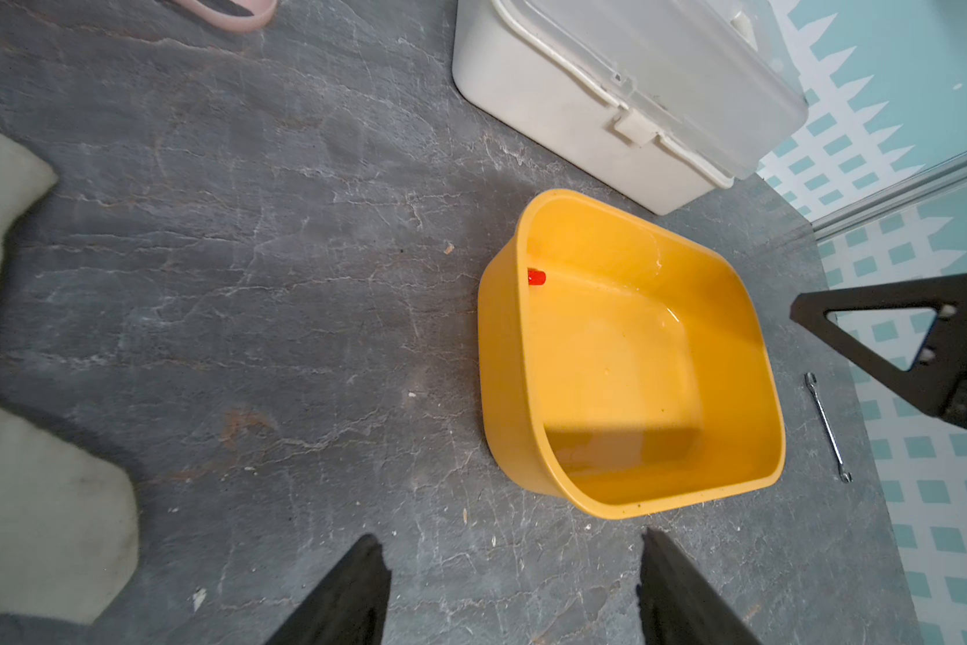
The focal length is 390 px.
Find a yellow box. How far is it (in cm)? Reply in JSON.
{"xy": [630, 402], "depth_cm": 29.7}
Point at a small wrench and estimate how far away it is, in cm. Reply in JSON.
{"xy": [811, 380], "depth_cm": 51.9}
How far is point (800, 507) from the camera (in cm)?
41.6
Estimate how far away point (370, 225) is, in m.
0.218
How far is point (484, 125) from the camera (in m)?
0.292
